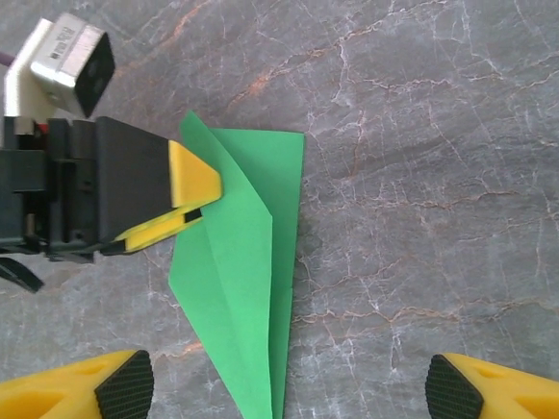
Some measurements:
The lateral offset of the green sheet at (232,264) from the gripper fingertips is 3.3cm to the left.
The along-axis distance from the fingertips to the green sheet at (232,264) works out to 11.6cm.
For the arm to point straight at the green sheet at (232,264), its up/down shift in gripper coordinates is 4.1cm down.
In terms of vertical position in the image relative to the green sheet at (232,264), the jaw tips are further down.
